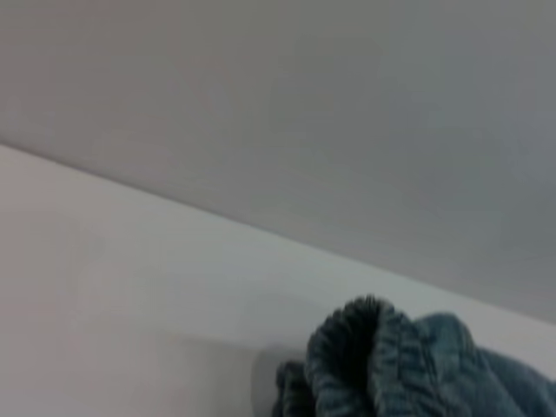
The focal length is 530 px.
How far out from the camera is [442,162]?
0.391 meters

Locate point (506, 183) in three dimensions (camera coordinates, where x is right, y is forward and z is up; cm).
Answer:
(18.3, 41.7, 2.2)

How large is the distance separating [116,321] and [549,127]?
32.7 cm

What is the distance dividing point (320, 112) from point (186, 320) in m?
0.157

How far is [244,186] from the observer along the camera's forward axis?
378mm

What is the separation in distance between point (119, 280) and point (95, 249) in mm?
25

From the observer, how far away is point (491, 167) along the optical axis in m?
0.402

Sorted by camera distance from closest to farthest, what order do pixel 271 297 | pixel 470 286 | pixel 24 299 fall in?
pixel 24 299
pixel 271 297
pixel 470 286

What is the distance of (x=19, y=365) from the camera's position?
0.721ft

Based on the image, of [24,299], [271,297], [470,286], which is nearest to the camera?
[24,299]

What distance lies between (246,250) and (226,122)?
0.094 metres

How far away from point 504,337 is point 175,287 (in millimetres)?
338

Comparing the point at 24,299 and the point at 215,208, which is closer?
the point at 24,299

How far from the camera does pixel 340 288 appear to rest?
40.6 centimetres

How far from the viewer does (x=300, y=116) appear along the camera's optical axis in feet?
1.137

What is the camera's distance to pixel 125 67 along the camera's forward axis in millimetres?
309

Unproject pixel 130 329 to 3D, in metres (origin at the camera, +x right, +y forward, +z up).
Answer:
(-0.070, 0.265, -0.059)

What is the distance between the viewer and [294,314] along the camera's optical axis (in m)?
0.350

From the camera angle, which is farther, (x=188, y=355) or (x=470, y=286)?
(x=470, y=286)

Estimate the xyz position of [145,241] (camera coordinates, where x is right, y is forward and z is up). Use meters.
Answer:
(-0.078, 0.328, -0.018)

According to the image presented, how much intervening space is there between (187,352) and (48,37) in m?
0.186

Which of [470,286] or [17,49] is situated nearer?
[17,49]

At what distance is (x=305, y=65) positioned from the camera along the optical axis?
1.061 ft
